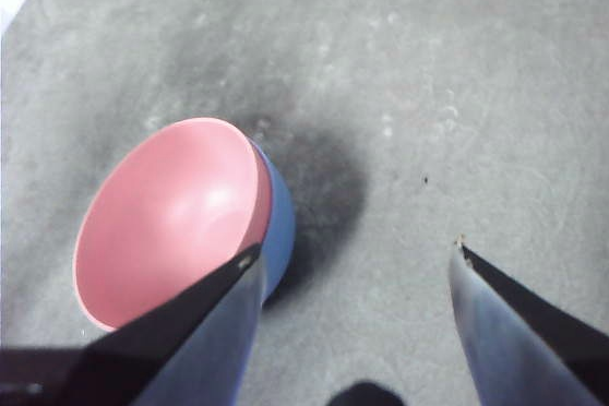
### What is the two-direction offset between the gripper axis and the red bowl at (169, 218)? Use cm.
Left by 14.9 centimetres / down by 11.2 centimetres

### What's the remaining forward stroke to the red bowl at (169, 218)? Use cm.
Approximately 23.3 centimetres

